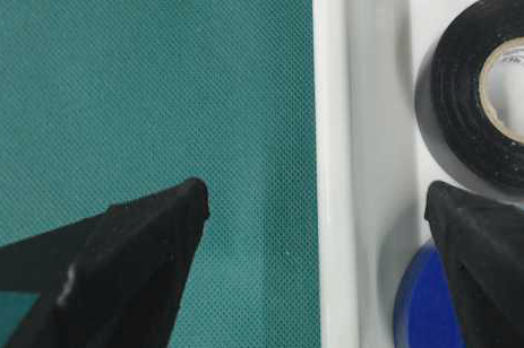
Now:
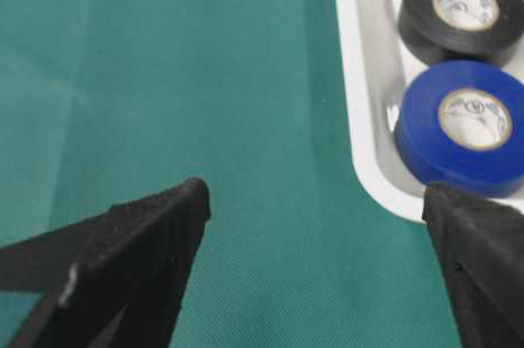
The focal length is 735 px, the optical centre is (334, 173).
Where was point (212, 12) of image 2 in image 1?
[111, 76]
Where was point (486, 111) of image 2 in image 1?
out of view
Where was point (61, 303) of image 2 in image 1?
on the gripper
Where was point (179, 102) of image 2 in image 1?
hidden
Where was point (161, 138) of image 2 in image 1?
hidden
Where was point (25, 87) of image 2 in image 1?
out of view
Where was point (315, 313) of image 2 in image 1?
out of view
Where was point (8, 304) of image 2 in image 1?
on the gripper
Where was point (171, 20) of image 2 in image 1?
[41, 95]
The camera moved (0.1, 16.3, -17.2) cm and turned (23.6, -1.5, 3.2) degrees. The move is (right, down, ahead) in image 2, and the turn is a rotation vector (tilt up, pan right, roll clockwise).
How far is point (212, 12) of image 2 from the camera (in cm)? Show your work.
Match in image 1: (111, 76)
Lens distortion: small
Without the rotation = (111, 76) rotated by (-23.6, 1.5, -3.2) degrees = (128, 397)
Shift in y = 397 − 12 = 385 px
Pixels from centre = 397 − 173 = 224 px
Depth = (focal length × move down − pixels from centre × move ahead) ÷ shift = (735 × 16.3 − 224 × (-17.2)) ÷ 385 = (11980.5 − (-3852.8)) ÷ 385 = 15833.3 ÷ 385 = 41.1 cm
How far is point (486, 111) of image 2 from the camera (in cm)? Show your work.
Match in image 1: out of view, so can't triangulate
Depth by eye ≈ 38.2 cm
